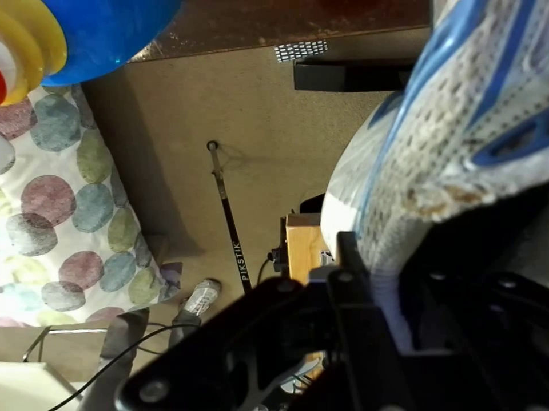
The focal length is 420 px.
**Question:** What depth does the camera see the spot at pixel (342, 245) at?
**Answer:** 0.14 metres

**Question:** Q: distance between the spot at pixel (139, 103) and the spot at pixel (223, 289)?
**Answer:** 0.91 metres

**Question:** In terms of distance from the camera, by what margin does the spot at pixel (223, 289) exceed the spot at pixel (139, 103)?
**Answer:** 0.57 metres

**Question:** For this image, determine the depth of the spot at pixel (355, 299).
**Answer:** 0.11 metres

**Question:** Which is the more distant of the spot at pixel (42, 278) and the spot at pixel (213, 280)?
**Answer:** the spot at pixel (213, 280)

